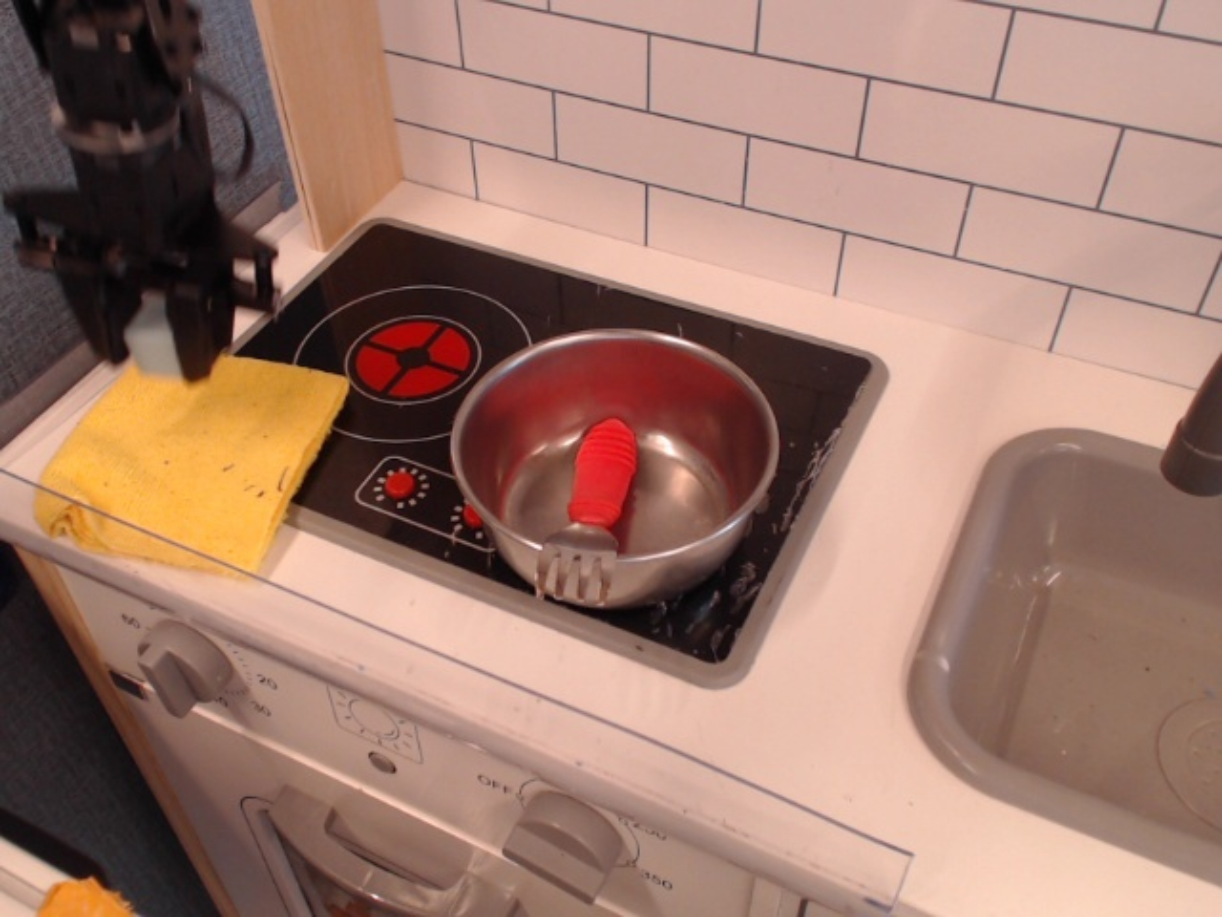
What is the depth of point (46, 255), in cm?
43.9
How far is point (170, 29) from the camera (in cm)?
37.4
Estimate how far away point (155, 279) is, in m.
0.437
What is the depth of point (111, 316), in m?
0.454
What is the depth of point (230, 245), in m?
0.424
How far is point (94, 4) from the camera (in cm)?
37.4
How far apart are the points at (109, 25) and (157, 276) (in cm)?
9.7
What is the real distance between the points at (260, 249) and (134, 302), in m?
0.080
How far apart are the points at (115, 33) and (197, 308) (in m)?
0.102
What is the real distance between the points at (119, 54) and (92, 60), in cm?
0.9
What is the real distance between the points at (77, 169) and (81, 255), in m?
0.042
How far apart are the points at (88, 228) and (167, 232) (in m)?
0.028
